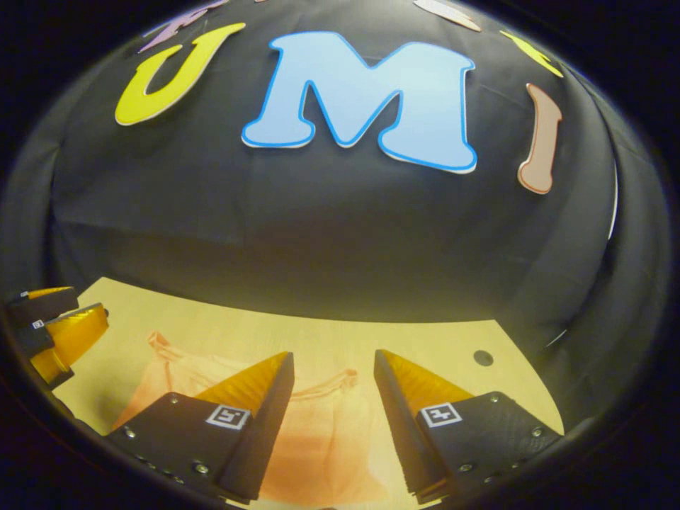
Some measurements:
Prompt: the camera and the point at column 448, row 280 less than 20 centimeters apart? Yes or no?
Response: No.

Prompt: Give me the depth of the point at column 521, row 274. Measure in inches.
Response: Close to 17.1 inches.

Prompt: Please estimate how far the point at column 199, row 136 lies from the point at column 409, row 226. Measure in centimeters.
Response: Just about 38.1 centimeters.

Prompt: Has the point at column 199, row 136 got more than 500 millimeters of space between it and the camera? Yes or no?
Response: No.

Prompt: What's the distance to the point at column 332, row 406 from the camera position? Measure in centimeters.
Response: About 25.5 centimeters.

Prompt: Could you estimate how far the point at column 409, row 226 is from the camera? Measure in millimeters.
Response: Depth: 353 millimeters.

